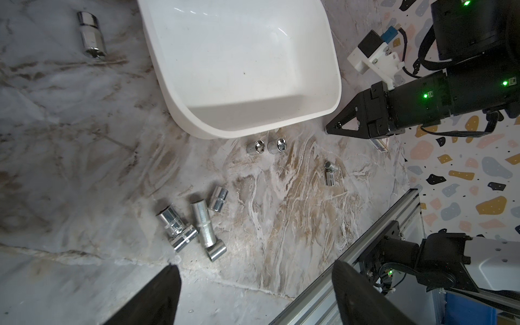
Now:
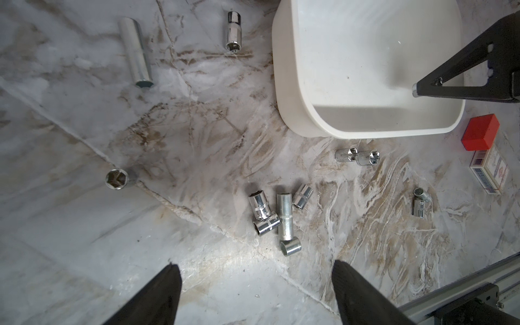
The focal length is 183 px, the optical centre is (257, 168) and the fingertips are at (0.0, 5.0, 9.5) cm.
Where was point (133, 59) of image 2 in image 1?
out of view
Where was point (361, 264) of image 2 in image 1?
[291, 241]
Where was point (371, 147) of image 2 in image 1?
[280, 135]
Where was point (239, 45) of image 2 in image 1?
[102, 51]
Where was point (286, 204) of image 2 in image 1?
[201, 211]
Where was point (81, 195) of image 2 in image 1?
out of view
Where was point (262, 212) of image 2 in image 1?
[173, 228]
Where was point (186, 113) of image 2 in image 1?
[45, 141]
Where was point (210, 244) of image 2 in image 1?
[118, 280]
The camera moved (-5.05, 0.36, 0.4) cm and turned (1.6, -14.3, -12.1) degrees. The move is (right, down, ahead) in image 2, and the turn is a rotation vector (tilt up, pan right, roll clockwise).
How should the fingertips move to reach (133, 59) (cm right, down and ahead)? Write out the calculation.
Same point in image 1: out of view, so can't triangulate
Depth ~ 15.1 cm
Right of the camera ~ -10.2 cm
Down from the camera ~ -8.5 cm
From the fingertips = (right, down, depth) - fingertips = (-10.2, -8.5, 15.1) - (0.0, 5.0, 9.5) = (-10.2, -13.5, 5.6) cm
Would the fingertips close on that exact spot? no
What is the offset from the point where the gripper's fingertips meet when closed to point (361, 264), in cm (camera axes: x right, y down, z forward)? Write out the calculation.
Same point in image 1: (291, 241)
Lens distortion: small
Corrected for the turn = (291, 241) rotated by (-1.6, 14.3, 12.1) degrees = (323, 264)
Parallax in x = 323 - 361 = -38 px
Pixels from centre = 323 - 257 = 66 px
Depth = (focal length * move right - pixels from centre * move ahead) / parallax = (183 * (-5.05) - 66 * 0.4) / (-38) = (-924.15 - 26.4) / (-38) = -950.55 / (-38) = 25.0 cm
Right of the camera ~ 14.3 cm
Down from the camera ~ 12.2 cm
From the fingertips = (right, down, depth) - fingertips = (14.3, 12.2, 25.0) - (0.0, 5.0, 9.5) = (14.3, 7.2, 15.5) cm
Would the fingertips close on that exact spot? no
